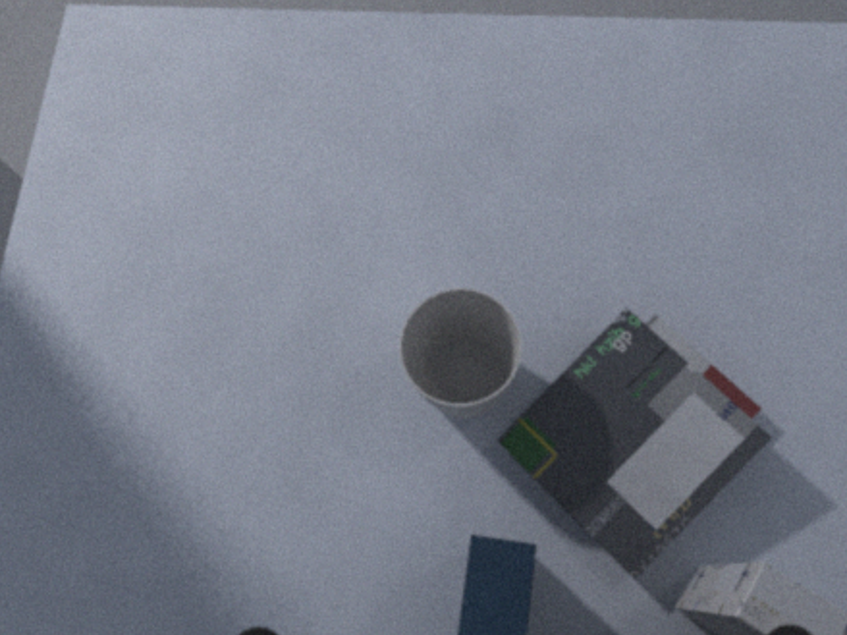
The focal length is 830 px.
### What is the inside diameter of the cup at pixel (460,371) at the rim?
6 cm

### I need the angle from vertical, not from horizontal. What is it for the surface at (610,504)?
80°

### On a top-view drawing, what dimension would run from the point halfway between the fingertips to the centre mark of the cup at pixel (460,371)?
13 cm

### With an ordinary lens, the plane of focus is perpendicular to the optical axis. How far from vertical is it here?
72°

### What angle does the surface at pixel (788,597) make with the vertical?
90°

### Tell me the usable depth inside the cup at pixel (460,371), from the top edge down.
6 cm

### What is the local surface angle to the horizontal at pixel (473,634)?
0°

